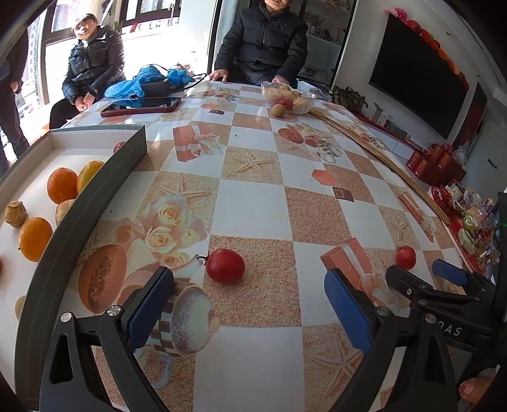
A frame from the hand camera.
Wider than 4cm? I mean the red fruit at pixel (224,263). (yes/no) no
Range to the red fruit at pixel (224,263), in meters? 0.109m
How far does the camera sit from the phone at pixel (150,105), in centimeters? 29.3cm
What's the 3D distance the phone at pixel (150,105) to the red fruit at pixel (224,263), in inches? 13.7in
